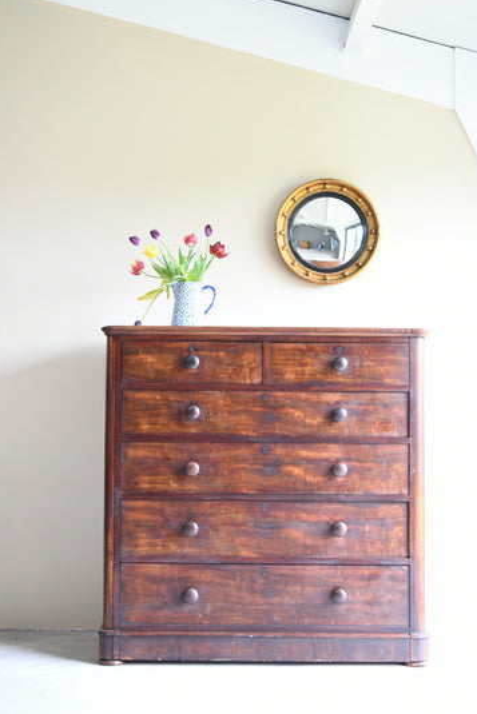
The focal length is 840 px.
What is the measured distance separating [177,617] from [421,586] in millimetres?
833

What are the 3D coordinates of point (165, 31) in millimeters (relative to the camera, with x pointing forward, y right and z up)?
(3475, -308, 1367)

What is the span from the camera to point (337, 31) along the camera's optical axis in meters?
3.47

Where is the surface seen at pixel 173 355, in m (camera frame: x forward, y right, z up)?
(2.88, -0.23, 0.00)

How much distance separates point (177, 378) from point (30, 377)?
851 mm

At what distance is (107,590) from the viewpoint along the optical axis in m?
2.84

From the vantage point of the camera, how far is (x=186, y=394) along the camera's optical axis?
2.89 m

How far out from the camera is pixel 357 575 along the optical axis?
9.34ft

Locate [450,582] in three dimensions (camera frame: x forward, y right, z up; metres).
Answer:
(3.40, 0.86, -0.91)

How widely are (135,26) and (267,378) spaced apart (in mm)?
1665

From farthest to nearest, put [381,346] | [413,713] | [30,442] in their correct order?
[30,442] → [381,346] → [413,713]

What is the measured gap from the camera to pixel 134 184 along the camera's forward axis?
346cm

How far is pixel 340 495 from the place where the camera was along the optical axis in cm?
287

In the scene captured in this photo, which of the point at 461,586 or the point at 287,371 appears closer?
the point at 287,371

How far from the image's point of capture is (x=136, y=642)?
2.83 metres

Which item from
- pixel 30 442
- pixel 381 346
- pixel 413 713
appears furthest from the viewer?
pixel 30 442

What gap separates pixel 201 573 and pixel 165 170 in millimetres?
1643

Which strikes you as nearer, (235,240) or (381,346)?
(381,346)

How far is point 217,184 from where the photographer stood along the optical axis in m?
3.47

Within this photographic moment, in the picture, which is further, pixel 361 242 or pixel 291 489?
pixel 361 242

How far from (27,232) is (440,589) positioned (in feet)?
7.29

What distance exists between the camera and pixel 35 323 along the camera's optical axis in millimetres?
3440

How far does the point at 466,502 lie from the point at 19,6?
2772 mm
